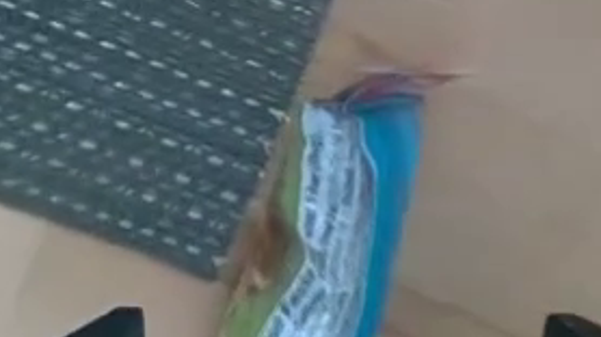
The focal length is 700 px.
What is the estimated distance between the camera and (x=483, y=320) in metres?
0.170

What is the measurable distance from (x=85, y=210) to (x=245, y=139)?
1.51 inches

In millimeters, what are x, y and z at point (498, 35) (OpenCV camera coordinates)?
(42, -28, 152)

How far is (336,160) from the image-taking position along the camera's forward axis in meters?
0.129

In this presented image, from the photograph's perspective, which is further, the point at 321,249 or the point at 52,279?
the point at 52,279

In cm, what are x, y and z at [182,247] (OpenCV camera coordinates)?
(-2.7, 1.8, 15.7)

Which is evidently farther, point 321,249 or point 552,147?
point 552,147

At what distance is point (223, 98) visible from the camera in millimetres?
149

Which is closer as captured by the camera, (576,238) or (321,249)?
(321,249)

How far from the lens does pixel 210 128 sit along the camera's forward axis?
15.0 cm

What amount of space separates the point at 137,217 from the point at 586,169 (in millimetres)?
103

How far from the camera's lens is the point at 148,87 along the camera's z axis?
14.7cm

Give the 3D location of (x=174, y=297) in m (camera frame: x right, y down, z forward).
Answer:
(-0.029, 0.030, 0.159)

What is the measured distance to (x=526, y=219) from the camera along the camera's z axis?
0.164 metres

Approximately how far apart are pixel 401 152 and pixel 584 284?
0.069 metres

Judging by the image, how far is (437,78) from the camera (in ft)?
0.503

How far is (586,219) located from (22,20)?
132 mm

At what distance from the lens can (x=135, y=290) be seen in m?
0.158

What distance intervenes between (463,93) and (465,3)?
0.74 inches

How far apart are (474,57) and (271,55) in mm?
43

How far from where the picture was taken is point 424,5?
14.9 cm
